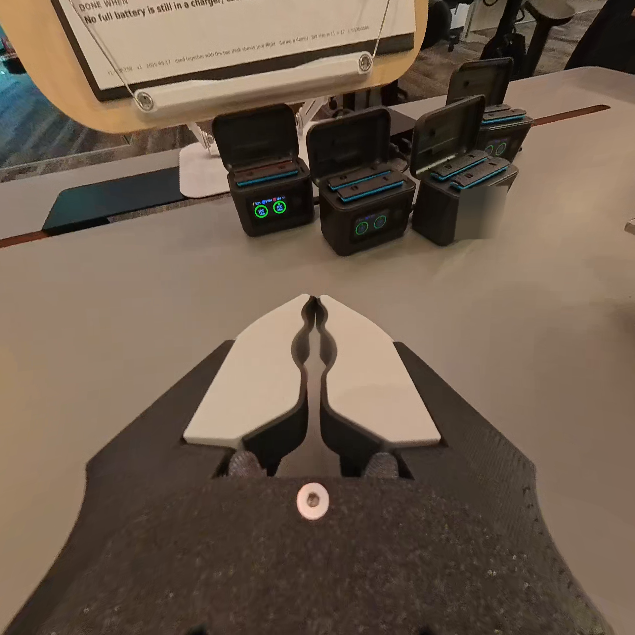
Which one is farther, camera-wise: the dark mat at pixel (113, 202) or the printed sheet at pixel (219, 52)? Use a full sentence.
Answer: Comparing the printed sheet at pixel (219, 52) and the dark mat at pixel (113, 202), the more distant object is the dark mat.
Along the viewing direction, how far away is the point at (361, 249)? Use a full sentence.
Answer: In camera coordinates, the point at (361, 249) has a depth of 246 millimetres.
Answer this for the image: the point at (277, 365) closer to the camera than the point at (499, 13)?
Answer: Yes.
How far does the point at (555, 109) lie from the point of view of this shot? Use a full sentence.
Answer: From where the picture was taken, the point at (555, 109) is about 408 millimetres away.
Along the viewing direction, how far away is the point at (464, 45)? Use a full sentence.
Answer: Along the camera's viewing axis, the point at (464, 45) is 3326 millimetres out.
what's the real distance the printed sheet at pixel (219, 52) to the point at (499, 13)
Use a full sentence.
Answer: The straight-line distance between the printed sheet at pixel (219, 52) and the point at (499, 13) is 5886 millimetres.
Please tell me the depth of the point at (90, 98) as seen from the camera. Use a full sentence.
Answer: The camera's distance to the point at (90, 98) comes out to 217 millimetres.
Camera-to-point at (275, 74) range? Use a full sentence.
Answer: Relative to the camera, the point at (275, 74) sits at a depth of 224 millimetres.
